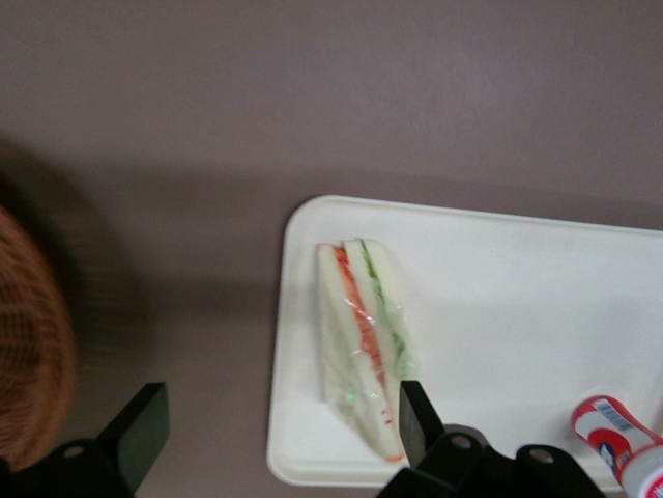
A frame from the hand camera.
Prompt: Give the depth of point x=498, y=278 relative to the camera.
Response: 33 cm

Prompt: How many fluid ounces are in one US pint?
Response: There are 16 US fluid ounces in one US pint.

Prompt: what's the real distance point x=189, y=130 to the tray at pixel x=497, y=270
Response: 26 cm

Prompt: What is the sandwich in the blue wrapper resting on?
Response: The wrapper is clear, not blue; it's on a white tray.

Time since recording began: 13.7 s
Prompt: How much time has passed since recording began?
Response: 13.7 seconds

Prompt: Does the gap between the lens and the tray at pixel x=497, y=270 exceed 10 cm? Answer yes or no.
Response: Yes

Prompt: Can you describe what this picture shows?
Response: A wrapped sandwich and a red and white container lie on a white tray, with part of a woven basket to the left and black gripper jaws at the bottom edge.

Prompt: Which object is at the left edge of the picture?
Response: It is a brown woven basket, only partly in view.

